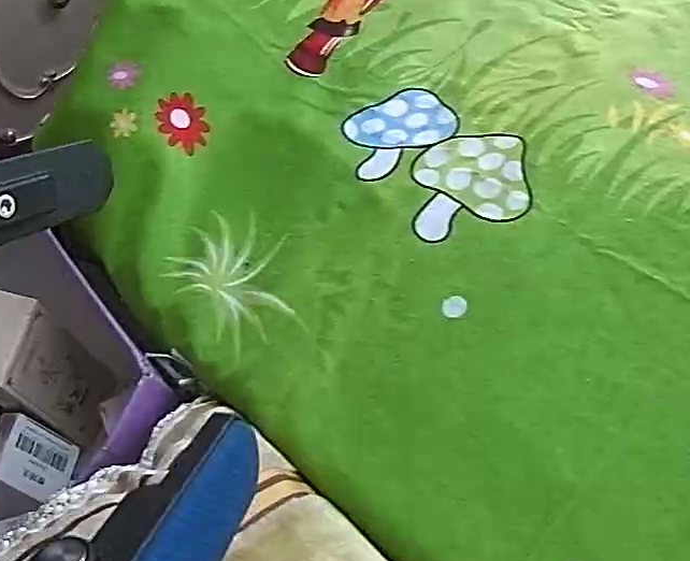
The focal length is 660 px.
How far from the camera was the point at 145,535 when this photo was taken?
86mm

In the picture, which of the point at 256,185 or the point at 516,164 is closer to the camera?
the point at 516,164

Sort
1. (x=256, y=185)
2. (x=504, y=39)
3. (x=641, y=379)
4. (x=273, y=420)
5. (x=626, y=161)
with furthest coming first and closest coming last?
(x=504, y=39), (x=256, y=185), (x=626, y=161), (x=273, y=420), (x=641, y=379)

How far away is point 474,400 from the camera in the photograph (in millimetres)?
232

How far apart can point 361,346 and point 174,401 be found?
84mm

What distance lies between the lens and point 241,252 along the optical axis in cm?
29.3

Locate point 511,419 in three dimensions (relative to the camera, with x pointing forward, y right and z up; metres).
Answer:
(0.225, 0.057, -0.050)

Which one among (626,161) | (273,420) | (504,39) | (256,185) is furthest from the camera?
(504,39)

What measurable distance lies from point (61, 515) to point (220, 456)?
135mm

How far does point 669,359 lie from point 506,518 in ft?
0.277

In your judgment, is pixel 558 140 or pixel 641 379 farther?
pixel 558 140

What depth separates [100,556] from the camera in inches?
3.22

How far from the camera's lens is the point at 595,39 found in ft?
1.050

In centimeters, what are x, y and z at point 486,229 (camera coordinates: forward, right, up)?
(26.8, 5.8, 2.1)

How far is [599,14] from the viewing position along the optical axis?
1.089 feet

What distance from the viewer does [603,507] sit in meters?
0.201

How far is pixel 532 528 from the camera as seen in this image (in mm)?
203

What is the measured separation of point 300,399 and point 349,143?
4.95 inches

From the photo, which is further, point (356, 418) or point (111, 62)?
point (111, 62)

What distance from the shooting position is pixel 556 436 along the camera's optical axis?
21.8cm

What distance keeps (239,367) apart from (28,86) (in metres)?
0.564

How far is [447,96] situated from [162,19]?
0.171 metres

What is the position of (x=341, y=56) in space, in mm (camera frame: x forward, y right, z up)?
(354, -5, 123)
